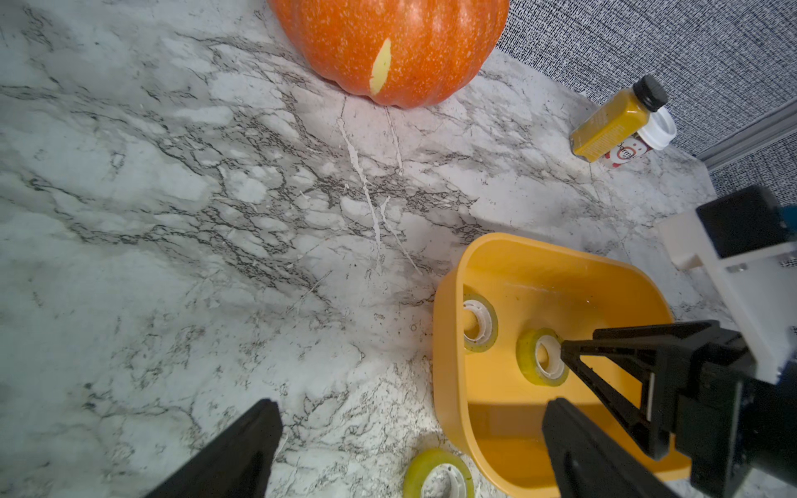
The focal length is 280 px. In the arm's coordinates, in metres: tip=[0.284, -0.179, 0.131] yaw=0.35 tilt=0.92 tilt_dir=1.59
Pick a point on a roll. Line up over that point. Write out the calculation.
Roll: at (436, 459)
Going straight down, the gripper lands at: (341, 391)
Gap right in the image ≈ 0.065 m
Gap up in the image ≈ -0.040 m
Image right, in the arm's axes = (cos(yaw), sin(yaw)) = (cos(0.35), sin(0.35)) = (0.939, 0.343)
Image up, in the arm's axes = (-sin(yaw), cos(yaw)) = (-0.343, 0.939)
Move = gap right × image right + gap up × image up = 0.065 × (0.939, 0.343) + (-0.040) × (-0.343, 0.939) = (0.075, -0.015) m
Goal = tip + move = (0.284, -0.179) + (0.075, -0.015) = (0.359, -0.194) m
Length of the move = √(0.075² + (-0.015)²) = 0.076 m
Lined up already (within 0.02 m)? 0.076 ≥ 0.02, so no
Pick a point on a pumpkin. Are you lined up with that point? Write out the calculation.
Pumpkin: at (399, 52)
Going straight down, the gripper lands at: (341, 391)
Gap right in the image ≈ 0.010 m
Gap up in the image ≈ 0.226 m
Image right, in the arm's axes = (cos(yaw), sin(yaw)) = (cos(0.35), sin(0.35)) = (0.939, 0.343)
Image up, in the arm's axes = (-sin(yaw), cos(yaw)) = (-0.343, 0.939)
Move = gap right × image right + gap up × image up = 0.010 × (0.939, 0.343) + 0.226 × (-0.343, 0.939) = (-0.068, 0.216) m
Goal = tip + move = (0.284, -0.179) + (-0.068, 0.216) = (0.216, 0.037) m
Length of the move = √((-0.068)² + 0.216²) = 0.226 m
Lined up (within 0.02 m)? 0.226 ≥ 0.02, so no
